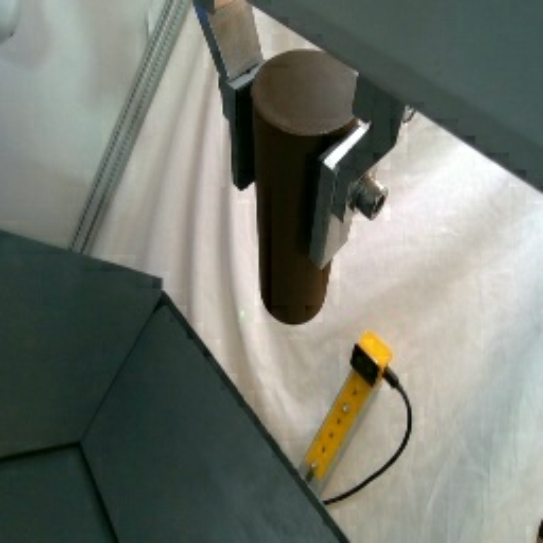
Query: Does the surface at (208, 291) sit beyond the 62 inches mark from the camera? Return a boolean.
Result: false
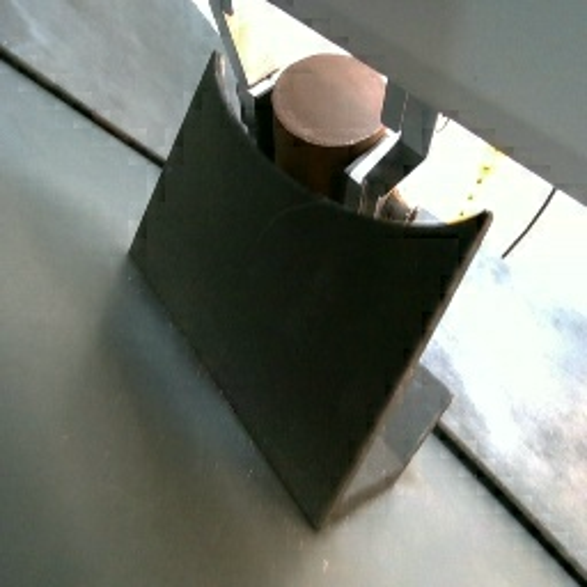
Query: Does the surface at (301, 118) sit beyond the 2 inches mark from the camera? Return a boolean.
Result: true
